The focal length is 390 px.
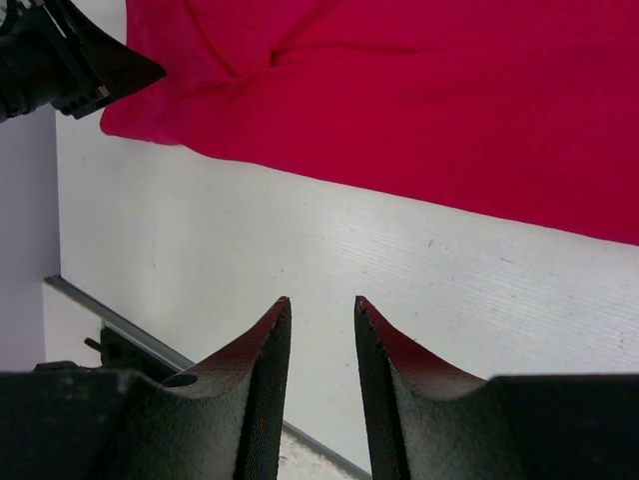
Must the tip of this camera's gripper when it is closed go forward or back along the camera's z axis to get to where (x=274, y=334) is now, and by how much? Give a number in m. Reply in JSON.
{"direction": "back", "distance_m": 0.046}

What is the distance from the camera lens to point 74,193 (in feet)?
2.09

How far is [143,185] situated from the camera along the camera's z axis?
53.9 cm

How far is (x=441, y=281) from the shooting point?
34.5 centimetres

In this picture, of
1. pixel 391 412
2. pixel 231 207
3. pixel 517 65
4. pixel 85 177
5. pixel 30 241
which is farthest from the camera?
pixel 30 241

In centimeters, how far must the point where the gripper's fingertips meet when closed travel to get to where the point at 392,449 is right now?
8.2

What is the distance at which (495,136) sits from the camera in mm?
301

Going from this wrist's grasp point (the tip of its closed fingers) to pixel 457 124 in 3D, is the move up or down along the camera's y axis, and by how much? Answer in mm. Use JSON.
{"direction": "up", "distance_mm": 116}

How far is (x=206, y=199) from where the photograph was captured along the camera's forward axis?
0.48 m

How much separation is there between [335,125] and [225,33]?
0.17 m

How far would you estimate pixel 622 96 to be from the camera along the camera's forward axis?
0.26 metres

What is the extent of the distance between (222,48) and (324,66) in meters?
0.13

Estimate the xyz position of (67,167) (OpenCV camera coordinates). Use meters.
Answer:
(-0.425, -0.129, 0.635)

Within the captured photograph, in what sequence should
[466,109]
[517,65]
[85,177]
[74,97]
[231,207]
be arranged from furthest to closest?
[85,177] > [231,207] > [74,97] > [466,109] > [517,65]

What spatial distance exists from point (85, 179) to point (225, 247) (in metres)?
0.31

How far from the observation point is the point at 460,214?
32.7 centimetres

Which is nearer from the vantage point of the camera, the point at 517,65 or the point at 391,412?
the point at 391,412

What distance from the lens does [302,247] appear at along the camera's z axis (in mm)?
417

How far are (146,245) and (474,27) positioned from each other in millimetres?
485

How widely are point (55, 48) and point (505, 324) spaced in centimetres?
44.4

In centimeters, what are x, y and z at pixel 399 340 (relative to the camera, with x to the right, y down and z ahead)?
(1.8, 2.4, 10.0)

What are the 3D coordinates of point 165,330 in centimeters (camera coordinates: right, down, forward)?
(-23.8, 12.3, 57.2)

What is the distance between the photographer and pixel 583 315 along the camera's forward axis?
29.4cm

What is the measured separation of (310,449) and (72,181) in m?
0.55

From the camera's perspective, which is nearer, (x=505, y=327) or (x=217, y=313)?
(x=505, y=327)

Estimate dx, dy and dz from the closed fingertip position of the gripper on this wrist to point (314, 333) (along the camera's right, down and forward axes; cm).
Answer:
(-1.3, 7.7, 28.0)
